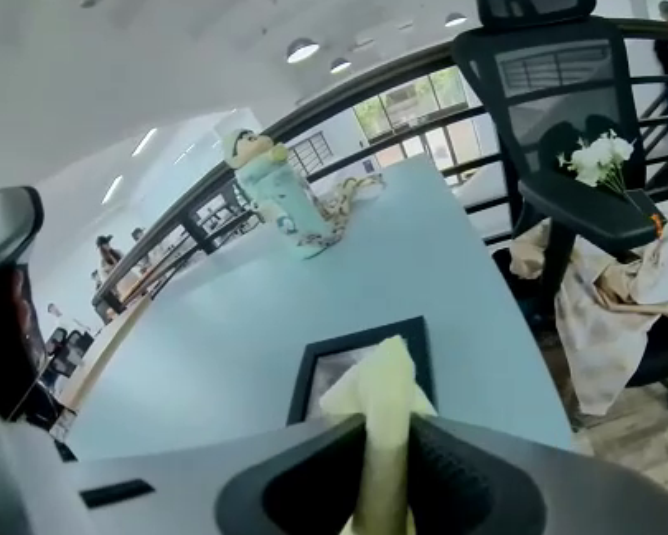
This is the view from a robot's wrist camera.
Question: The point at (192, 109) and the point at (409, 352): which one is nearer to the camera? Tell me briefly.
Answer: It looks like the point at (409, 352) is nearer.

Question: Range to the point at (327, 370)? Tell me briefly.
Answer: Roughly 196 mm from the viewpoint.

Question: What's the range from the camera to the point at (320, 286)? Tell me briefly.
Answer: I'd estimate 326 mm.

